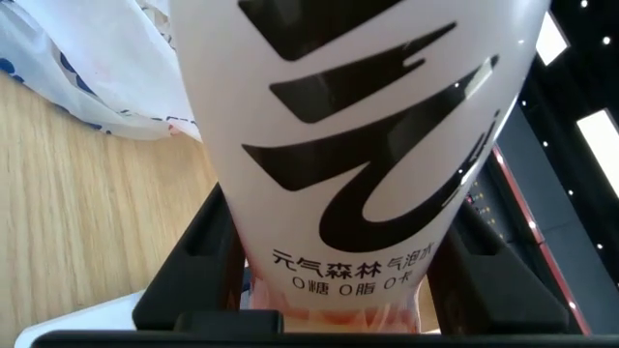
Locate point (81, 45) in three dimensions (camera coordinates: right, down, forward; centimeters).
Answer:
(-10.6, -5.9, 14.5)

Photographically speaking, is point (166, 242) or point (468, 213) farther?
point (166, 242)

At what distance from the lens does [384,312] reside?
88 mm

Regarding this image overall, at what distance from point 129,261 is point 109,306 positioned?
3.1 cm

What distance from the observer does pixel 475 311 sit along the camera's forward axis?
6.8 centimetres

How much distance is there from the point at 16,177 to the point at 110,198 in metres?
0.045

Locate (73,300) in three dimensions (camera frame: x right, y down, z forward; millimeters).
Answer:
(-110, 59, 145)

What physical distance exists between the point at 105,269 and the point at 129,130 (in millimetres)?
86

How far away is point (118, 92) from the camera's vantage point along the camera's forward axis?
166 mm

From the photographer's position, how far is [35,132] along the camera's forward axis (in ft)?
0.508

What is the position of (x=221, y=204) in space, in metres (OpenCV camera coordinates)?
(-0.026, 0.010, 0.096)

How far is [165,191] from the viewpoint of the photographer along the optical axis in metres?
0.224

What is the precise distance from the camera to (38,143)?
0.506ft

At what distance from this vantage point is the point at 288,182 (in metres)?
0.060

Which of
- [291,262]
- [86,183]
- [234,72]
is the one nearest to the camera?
[234,72]

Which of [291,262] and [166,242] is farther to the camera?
[166,242]

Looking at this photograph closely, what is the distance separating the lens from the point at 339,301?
0.267 ft

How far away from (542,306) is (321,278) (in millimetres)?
47

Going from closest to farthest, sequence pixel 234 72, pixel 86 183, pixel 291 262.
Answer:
pixel 234 72
pixel 291 262
pixel 86 183

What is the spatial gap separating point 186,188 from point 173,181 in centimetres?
1.4

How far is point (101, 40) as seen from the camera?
14.9cm

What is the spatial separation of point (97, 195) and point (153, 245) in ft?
0.147

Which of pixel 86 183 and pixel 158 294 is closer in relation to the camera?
pixel 158 294
